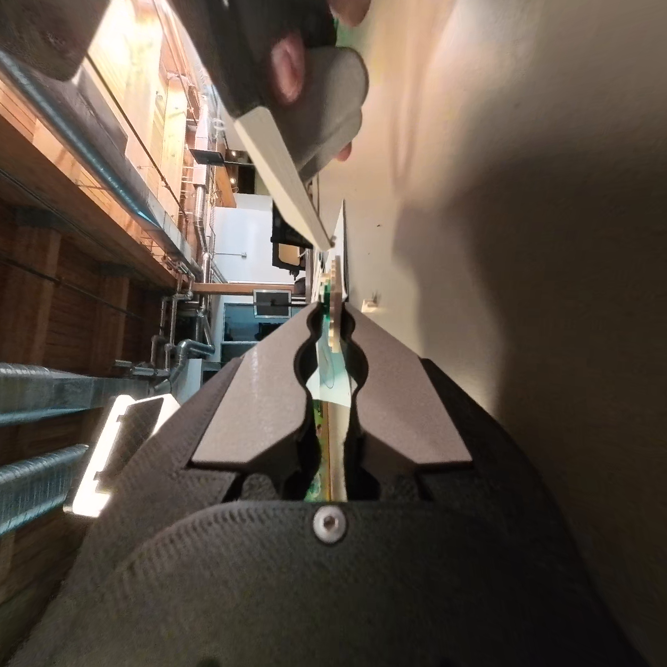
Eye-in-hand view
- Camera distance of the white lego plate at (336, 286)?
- about 13 centimeters
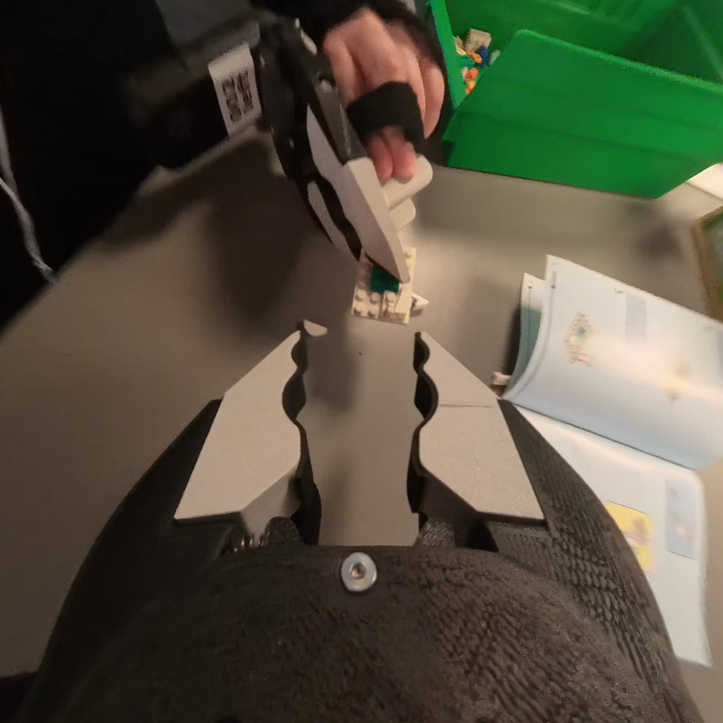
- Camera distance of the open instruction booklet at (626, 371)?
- about 21 centimeters
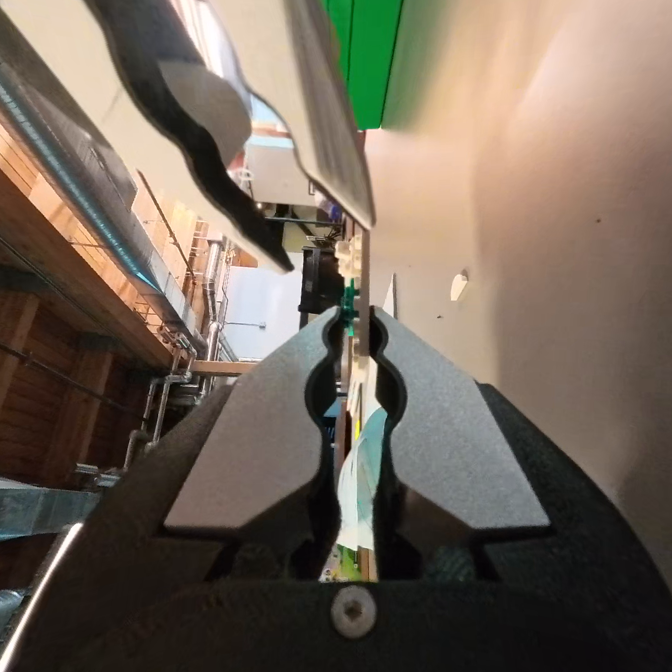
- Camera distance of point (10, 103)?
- about 238 centimeters
